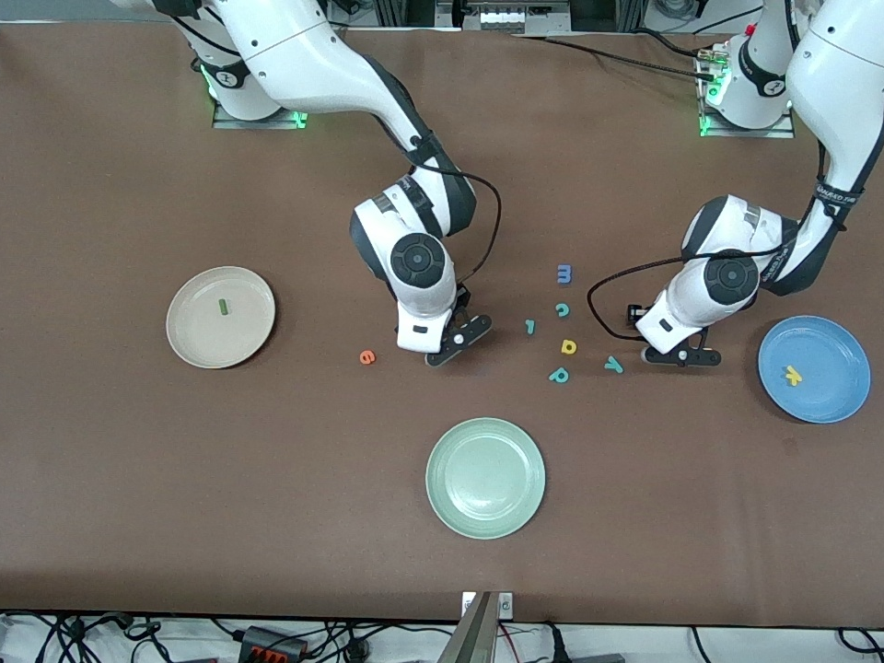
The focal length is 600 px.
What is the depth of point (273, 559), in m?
0.99
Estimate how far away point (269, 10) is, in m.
0.65
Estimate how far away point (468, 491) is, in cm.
101.9
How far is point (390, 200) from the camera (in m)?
0.81
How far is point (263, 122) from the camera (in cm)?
127.8
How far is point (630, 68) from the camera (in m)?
1.31
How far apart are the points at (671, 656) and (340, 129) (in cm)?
116.1
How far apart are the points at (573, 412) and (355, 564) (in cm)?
44.5
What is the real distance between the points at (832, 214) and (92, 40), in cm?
152.2
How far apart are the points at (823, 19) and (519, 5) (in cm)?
182.6
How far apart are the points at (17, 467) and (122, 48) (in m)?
0.90
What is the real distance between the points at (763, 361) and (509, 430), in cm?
48.0
